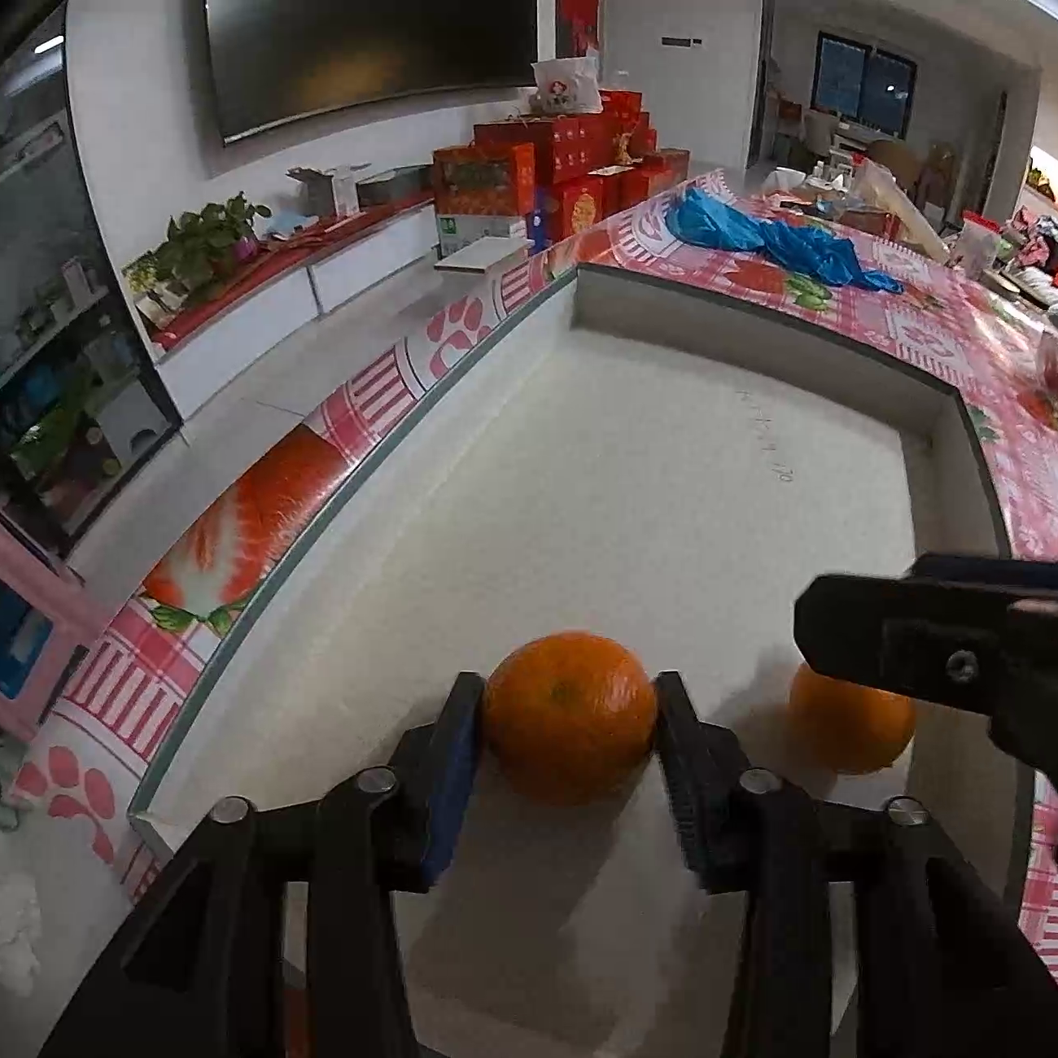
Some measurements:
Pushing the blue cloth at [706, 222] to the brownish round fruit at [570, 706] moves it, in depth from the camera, closer
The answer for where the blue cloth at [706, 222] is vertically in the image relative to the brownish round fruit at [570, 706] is up.
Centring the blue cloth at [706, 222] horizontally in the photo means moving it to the left.
